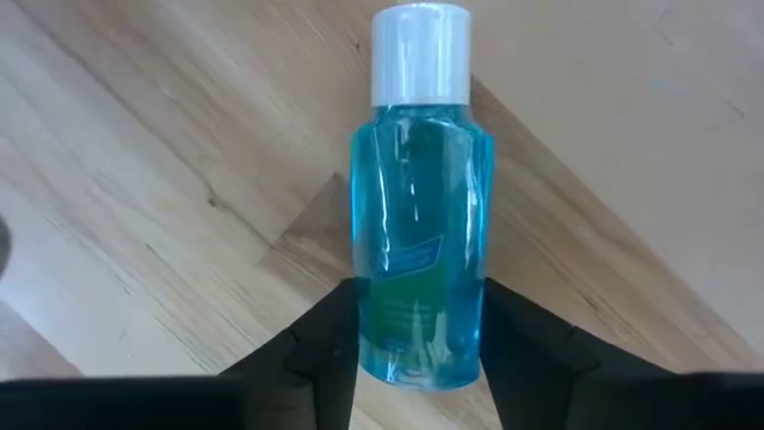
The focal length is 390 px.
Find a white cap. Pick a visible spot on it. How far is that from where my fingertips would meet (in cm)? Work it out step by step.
Where the fingertips would meet: at (420, 286), depth ≈ 11.0 cm
White cap: at (420, 57), depth ≈ 8.3 cm
Forward = object depth - fingertip depth = 8.3 - 11.0 = -2.7 cm
Right of the fingertips ≈ -0.2 cm
Down from the fingertips ≈ -5.3 cm
Distance = √(forward² + right² + down²) = √((-2.7)² + (-0.2)² + (-5.3)²) = 6.0 cm
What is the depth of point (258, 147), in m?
0.11
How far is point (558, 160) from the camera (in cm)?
9.5
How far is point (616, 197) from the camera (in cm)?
9.5
